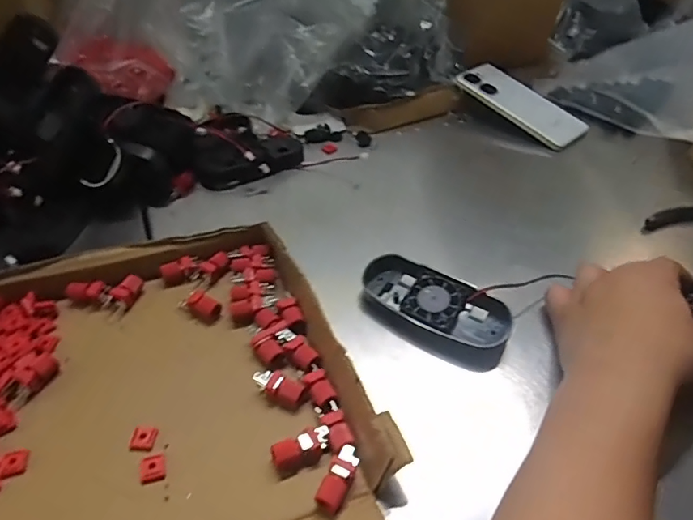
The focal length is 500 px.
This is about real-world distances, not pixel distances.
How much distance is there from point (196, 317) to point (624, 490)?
28.7cm

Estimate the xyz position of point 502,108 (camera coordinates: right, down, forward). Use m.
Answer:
(0.193, -0.187, 0.619)

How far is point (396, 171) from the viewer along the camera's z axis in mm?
537

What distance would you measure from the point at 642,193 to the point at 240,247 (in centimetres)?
42.9

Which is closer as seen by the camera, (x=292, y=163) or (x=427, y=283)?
(x=427, y=283)

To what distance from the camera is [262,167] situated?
1.627 feet

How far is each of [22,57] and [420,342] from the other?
19.84 inches

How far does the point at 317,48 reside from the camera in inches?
23.25

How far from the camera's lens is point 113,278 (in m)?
0.38

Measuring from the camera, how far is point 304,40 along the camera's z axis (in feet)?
1.93

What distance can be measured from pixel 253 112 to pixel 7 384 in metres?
0.42

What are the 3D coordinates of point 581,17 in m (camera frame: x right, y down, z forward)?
(0.370, -0.382, 0.787)

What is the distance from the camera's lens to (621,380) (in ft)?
0.93

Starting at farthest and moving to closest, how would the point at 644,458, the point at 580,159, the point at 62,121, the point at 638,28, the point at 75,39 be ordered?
the point at 638,28, the point at 580,159, the point at 75,39, the point at 62,121, the point at 644,458

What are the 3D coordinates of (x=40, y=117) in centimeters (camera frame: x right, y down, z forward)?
(-27.1, -12.6, 44.4)

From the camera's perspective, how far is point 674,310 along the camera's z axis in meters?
0.30

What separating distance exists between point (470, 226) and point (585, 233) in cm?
11.7

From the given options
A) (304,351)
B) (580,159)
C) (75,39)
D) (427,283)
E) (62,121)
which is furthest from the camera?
(580,159)

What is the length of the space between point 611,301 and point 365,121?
1.222 feet

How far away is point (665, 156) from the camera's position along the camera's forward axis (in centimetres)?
55.2

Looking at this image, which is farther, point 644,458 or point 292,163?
point 292,163

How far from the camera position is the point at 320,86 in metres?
0.61

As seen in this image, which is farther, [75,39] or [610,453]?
[75,39]
